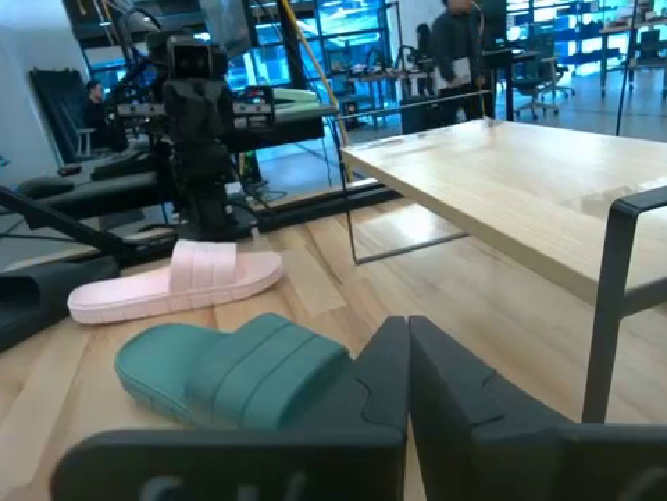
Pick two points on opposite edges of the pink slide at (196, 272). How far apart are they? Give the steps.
Real size ~ 25.0 cm
Edge pixels: (69, 295), (281, 258)
Size in pixels = sqrt((281 - 69)**2 + (295 - 258)**2) = 215 px
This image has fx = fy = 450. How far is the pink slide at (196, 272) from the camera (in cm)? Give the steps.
Depth = focal length * real size / size in pixels = 450 * 25.0 / 215 = 52.3 cm
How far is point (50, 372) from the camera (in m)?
0.44
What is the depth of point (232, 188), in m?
0.88
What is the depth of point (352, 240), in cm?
61.3
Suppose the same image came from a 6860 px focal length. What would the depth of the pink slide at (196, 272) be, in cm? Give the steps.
Depth = focal length * real size / size in pixels = 6860 * 25.0 / 215 = 797.7 cm
